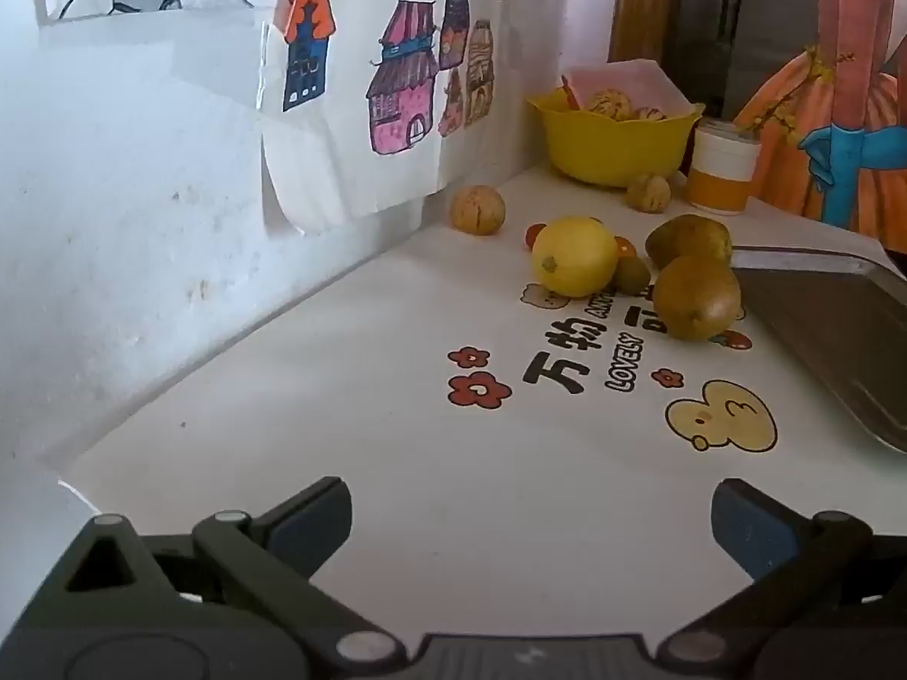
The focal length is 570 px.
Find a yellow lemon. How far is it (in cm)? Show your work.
Position in the image: (574, 254)
Endpoints: (532, 243), (616, 269)
Size in the image = √((616 - 532)² + (269 - 243)²) = 88 px
Real size ≈ 5.7 cm
Depth = focal length × real size / size in the image = 570 × 5.7 / 88 = 36.9 cm
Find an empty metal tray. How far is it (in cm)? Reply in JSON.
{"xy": [885, 351], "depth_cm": 36.1}
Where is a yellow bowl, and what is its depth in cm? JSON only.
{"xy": [614, 141], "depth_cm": 58.7}
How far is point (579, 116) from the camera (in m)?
0.577
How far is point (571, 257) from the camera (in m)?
0.351
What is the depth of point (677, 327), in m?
0.332
